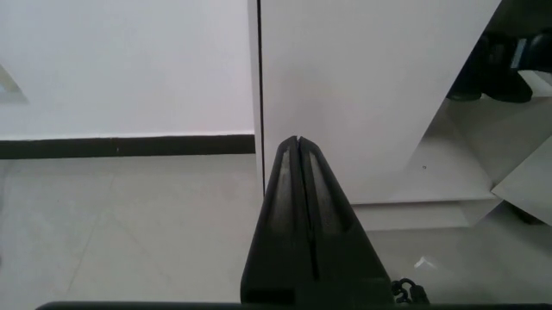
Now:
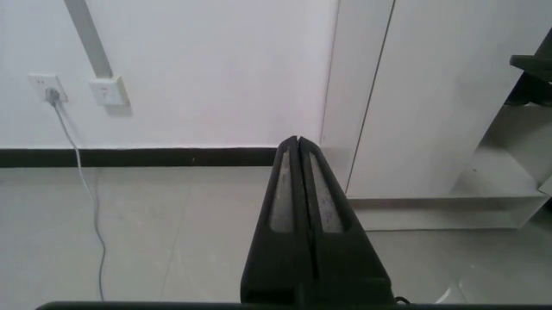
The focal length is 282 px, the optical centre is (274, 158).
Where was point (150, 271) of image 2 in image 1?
[46, 286]
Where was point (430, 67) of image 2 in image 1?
[339, 50]
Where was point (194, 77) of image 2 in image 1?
[87, 56]
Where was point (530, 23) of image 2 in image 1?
out of view
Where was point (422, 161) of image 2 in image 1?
[354, 165]
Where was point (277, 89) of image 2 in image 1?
[194, 68]
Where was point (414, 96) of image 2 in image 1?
[324, 89]
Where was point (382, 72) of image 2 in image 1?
[267, 59]
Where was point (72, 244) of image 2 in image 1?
out of view
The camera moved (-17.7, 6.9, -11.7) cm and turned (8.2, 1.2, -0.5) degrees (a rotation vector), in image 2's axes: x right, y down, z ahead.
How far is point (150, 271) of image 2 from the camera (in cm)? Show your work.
Same point in image 1: (46, 286)
Lens distortion: small
Corrected for the turn = (46, 286) rotated by (-8.2, -1.2, 0.5) degrees = (15, 339)
Shift in x = 15 - 150 = -135 px
Pixels from centre = 15 - 274 = -259 px
Depth = (focal length * move right - pixels from centre * move ahead) / shift = (282 * (-17.7) - (-259) * (-11.7)) / (-135) = (-4991.4 - 3030.3) / (-135) = -8021.7 / (-135) = 59.4 cm
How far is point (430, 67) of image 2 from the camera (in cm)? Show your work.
Same point in image 1: (339, 50)
Lens distortion: small
Corrected for the turn = (339, 50) rotated by (-8.2, -1.2, 0.5) degrees = (331, 95)
Shift in x = 331 - 430 = -99 px
Pixels from centre = 331 - 274 = 57 px
Depth = (focal length * move right - pixels from centre * move ahead) / shift = (282 * (-17.7) - 57 * (-11.7)) / (-99) = (-4991.4 - (-666.9)) / (-99) = -4324.5 / (-99) = 43.7 cm
